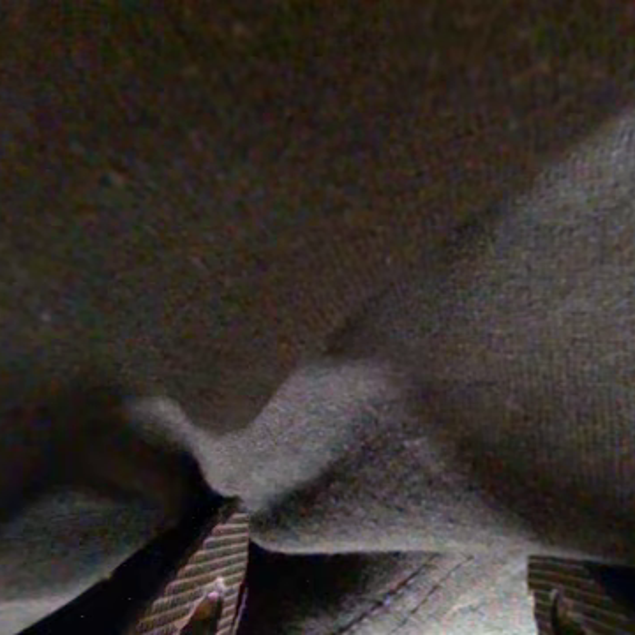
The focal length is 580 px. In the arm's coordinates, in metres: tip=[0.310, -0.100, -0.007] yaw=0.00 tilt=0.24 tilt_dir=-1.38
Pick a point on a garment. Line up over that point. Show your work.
Garment: pixel (482, 265)
Going straight down, the gripper lands at: (387, 521)
Gap right in the picture ~ 0.011 m
Gap up in the picture ~ 0.049 m
Picture right, in the arm's axes = (cos(yaw), sin(yaw)) = (cos(0.00), sin(0.00)) = (1.000, 0.000)
Picture up, in the arm's axes = (-sin(yaw), cos(yaw)) = (0.000, 1.000)
Move = gap right * picture right + gap up * picture up = 0.011 * (1.000, 0.000) + 0.049 * (0.000, 1.000) = (0.011, 0.049) m
Target = tip + move = (0.310, -0.100) + (0.011, 0.049) = (0.321, -0.051) m
Length of the move = sqrt(0.011**2 + 0.049**2) = 0.050 m
Lined up already (within 0.02 m)? 0.050 >= 0.02, so no
